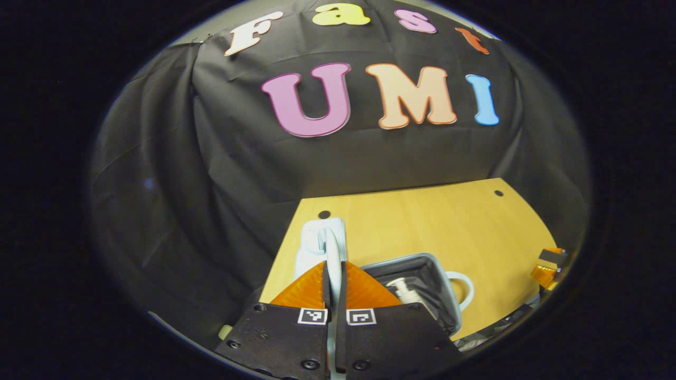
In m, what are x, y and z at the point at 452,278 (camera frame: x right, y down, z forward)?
(0.319, 0.269, 0.329)

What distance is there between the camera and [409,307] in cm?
6.1

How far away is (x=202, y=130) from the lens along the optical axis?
53.8 centimetres

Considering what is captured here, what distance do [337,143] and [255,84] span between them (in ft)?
1.41

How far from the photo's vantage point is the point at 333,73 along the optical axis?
42.7cm

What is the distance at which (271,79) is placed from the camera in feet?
1.45

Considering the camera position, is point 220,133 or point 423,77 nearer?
point 423,77

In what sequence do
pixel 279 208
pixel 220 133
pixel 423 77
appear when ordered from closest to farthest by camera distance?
pixel 423 77 < pixel 220 133 < pixel 279 208

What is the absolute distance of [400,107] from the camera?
19.78 inches

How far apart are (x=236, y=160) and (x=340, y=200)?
53.4 centimetres

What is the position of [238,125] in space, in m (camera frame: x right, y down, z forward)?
(-0.408, -0.321, 0.560)

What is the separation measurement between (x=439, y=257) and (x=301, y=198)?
2.155 feet

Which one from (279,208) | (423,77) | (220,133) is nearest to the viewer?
(423,77)

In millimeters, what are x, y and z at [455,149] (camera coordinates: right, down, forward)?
(514, -220, 580)

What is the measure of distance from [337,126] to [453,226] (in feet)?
1.93

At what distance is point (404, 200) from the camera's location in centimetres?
67.1

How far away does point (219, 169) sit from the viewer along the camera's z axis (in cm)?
65.9

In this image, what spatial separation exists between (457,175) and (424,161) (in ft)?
0.74

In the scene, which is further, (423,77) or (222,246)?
(222,246)

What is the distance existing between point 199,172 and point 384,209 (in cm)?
83.8

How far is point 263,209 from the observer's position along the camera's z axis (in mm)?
835

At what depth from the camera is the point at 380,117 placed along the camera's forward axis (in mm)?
534
